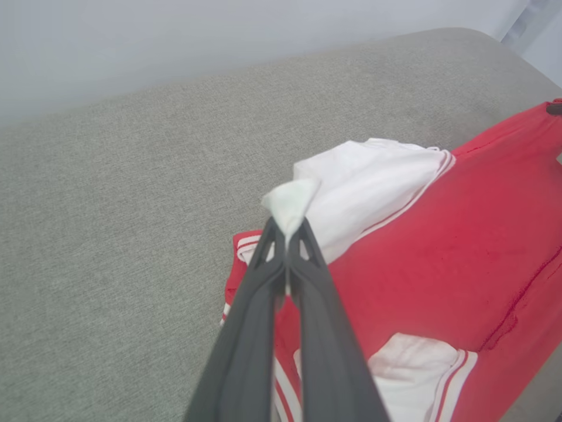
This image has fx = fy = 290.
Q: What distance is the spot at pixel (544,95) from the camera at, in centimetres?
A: about 43 cm
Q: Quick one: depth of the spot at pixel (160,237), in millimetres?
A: about 255 mm
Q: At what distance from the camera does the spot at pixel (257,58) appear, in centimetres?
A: about 59 cm
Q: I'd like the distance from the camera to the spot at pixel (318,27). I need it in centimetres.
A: about 59 cm
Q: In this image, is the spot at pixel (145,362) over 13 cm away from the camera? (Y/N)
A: Y
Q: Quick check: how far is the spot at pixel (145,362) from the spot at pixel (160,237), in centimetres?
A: about 10 cm
